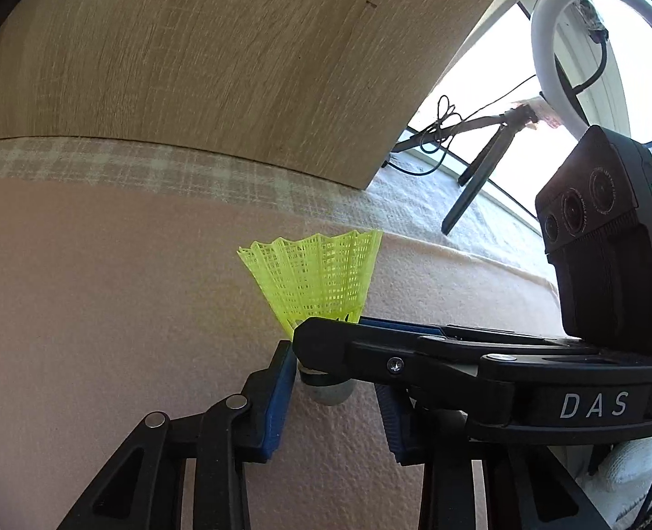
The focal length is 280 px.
(1) closest to cam between the point at (x=400, y=121) and the point at (x=370, y=85)?
Solution: The point at (x=370, y=85)
(2) closest to cam between the point at (x=489, y=284) and the point at (x=497, y=217)?
Solution: The point at (x=489, y=284)
(3) closest to cam between the point at (x=183, y=442) and the point at (x=258, y=84)?
Solution: The point at (x=183, y=442)
